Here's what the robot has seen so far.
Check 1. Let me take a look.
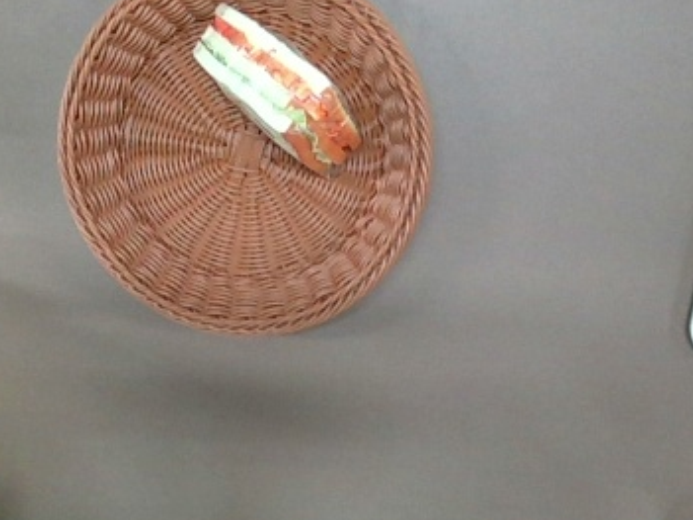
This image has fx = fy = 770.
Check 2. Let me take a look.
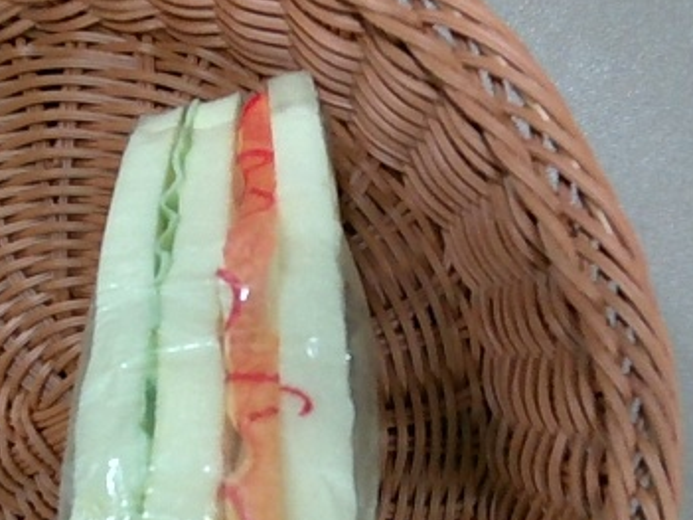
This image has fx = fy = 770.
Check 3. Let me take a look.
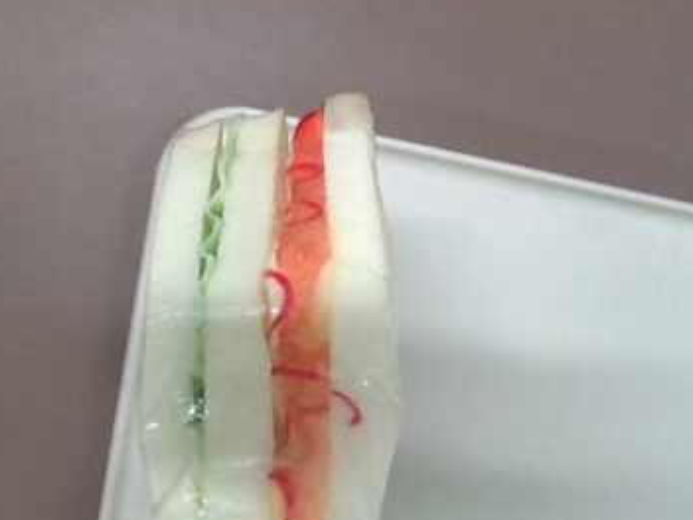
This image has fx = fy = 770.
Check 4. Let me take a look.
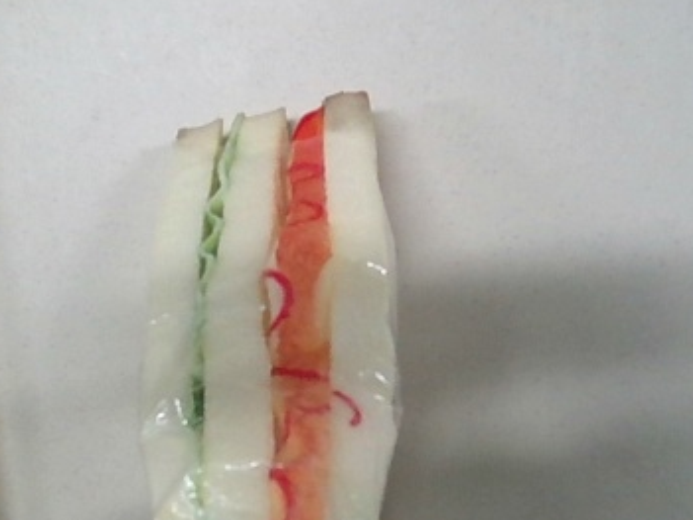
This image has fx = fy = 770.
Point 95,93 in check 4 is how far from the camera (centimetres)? 20.4 cm
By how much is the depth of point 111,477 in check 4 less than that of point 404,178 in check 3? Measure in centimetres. 12.2 cm
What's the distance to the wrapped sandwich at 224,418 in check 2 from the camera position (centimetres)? 12.9 cm
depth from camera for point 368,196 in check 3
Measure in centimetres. 14.5 cm
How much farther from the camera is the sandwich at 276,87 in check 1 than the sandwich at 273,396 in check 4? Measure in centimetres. 40.6 cm
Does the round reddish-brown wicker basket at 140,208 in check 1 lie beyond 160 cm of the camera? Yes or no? no
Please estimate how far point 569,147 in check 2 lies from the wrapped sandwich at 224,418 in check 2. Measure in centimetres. 8.6 cm
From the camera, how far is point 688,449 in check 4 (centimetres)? 21.4 cm
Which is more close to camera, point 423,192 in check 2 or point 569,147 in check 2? point 569,147 in check 2
